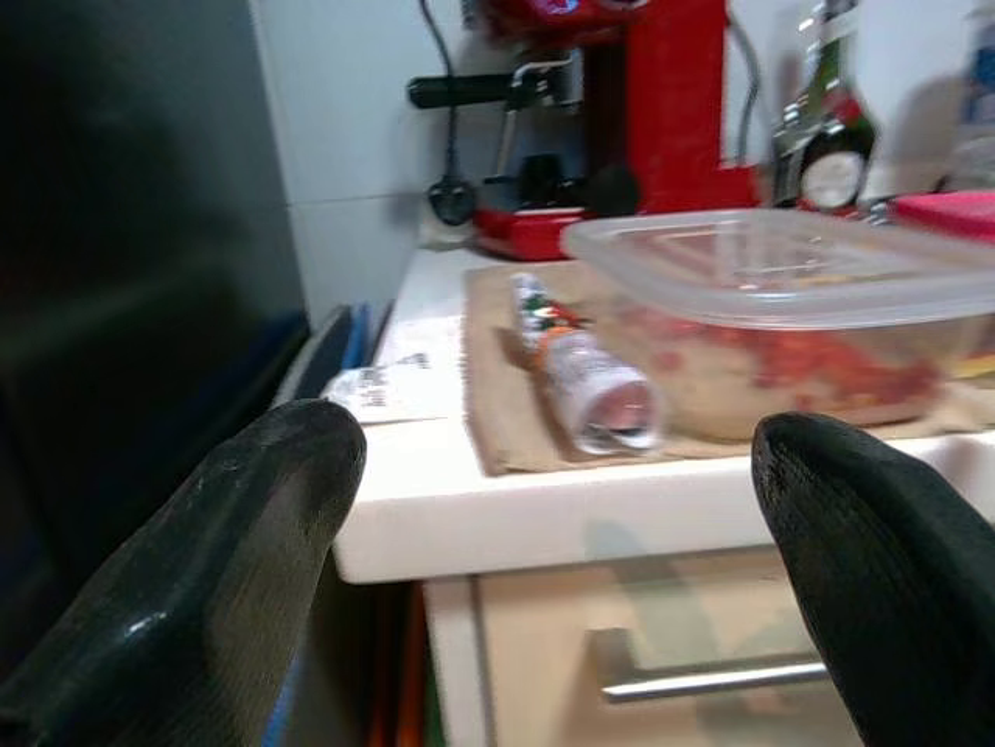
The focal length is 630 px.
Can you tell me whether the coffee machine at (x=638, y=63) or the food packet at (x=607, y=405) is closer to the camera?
food packet
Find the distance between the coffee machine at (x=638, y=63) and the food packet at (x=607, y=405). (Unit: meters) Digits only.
0.405
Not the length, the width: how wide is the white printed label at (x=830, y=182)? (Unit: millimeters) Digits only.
61
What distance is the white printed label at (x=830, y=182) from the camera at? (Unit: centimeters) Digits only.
65.1
